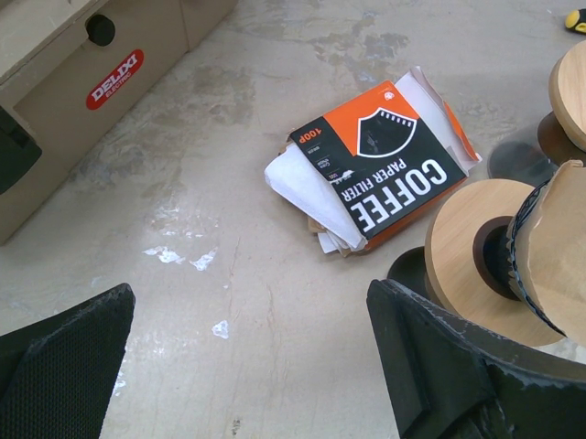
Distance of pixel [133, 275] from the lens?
15.1 inches

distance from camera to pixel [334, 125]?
15.7 inches

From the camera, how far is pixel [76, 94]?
13.2 inches

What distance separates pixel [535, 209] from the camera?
7.6 inches

